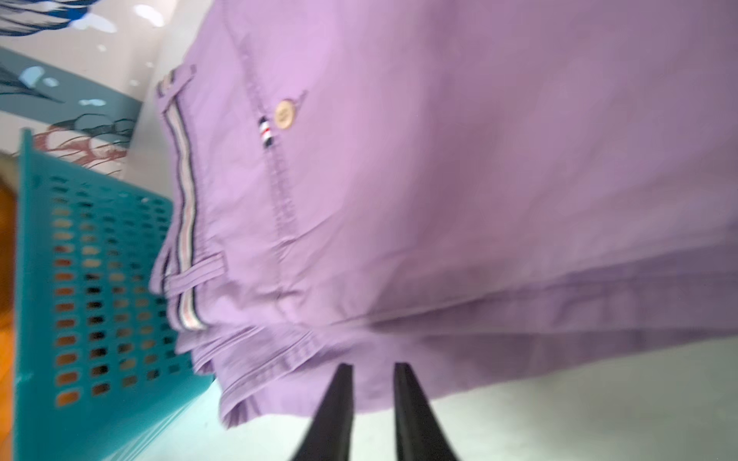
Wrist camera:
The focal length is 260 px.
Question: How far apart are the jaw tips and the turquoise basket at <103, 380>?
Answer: 175 millimetres

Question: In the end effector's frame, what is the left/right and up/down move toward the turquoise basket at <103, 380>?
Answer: 160 millimetres to the left and 58 millimetres down

